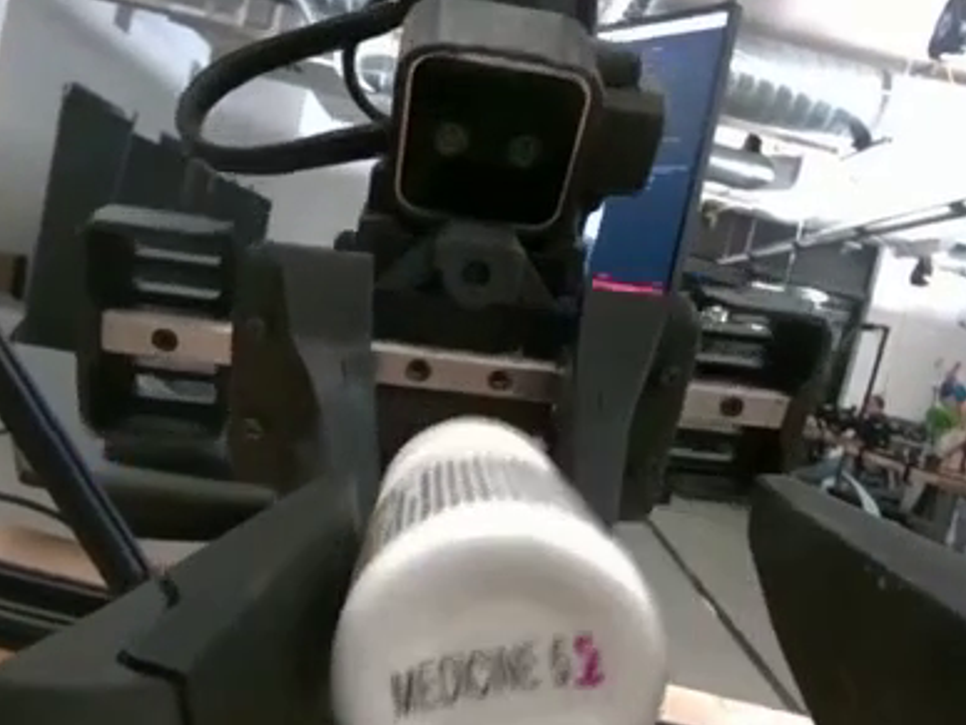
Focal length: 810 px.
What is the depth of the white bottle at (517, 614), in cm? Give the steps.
Real span ≈ 3.1 cm
Edge pixels: (342, 614), (658, 614)
Apparent span = 658 − 342 = 316 px
Distance from the camera = focal length × real span ÷ apparent span = 810 × 3.1 ÷ 316 = 7.9 cm
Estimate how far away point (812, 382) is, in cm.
20.5
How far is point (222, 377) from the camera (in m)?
0.200
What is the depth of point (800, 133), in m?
4.426
